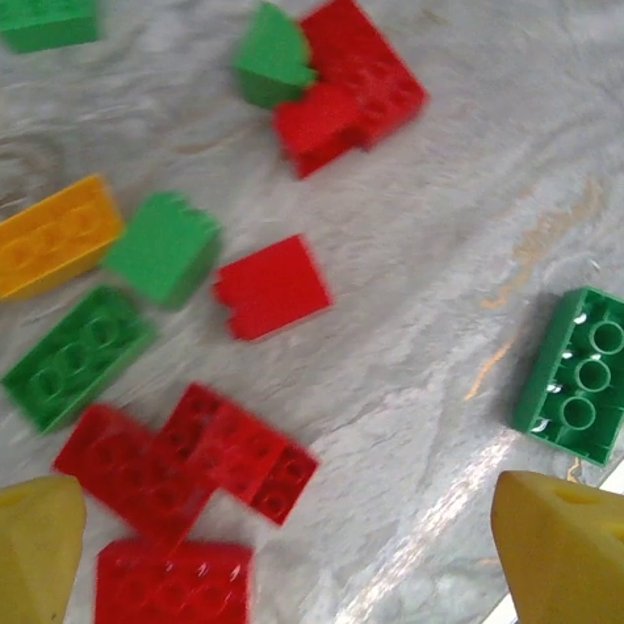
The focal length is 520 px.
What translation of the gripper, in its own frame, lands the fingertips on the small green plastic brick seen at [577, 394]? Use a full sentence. In the tool frame, the offset from the fingertips to the small green plastic brick seen at [577, 394] is 11.5 cm to the right, 4.6 cm down and 10.0 cm forward.
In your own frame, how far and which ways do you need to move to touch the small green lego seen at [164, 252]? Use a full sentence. Relative to the gripper's fingertips, the small green lego seen at [164, 252] is positioned 4.9 cm to the left, 0.2 cm up and 13.0 cm forward.
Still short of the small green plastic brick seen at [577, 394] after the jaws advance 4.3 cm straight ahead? yes
